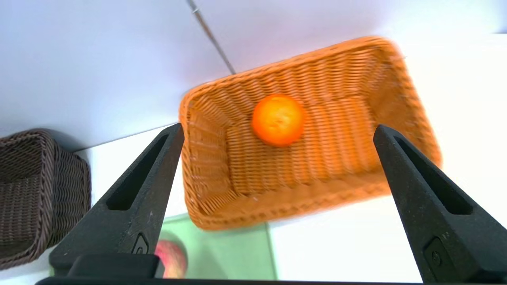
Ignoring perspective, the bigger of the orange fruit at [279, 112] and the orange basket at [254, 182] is the orange basket.
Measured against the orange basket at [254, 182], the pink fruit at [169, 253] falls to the left in the image.
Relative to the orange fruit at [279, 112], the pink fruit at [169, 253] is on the left in the image.
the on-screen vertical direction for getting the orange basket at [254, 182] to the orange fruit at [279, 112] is up
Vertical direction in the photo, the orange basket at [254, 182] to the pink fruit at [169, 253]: down.
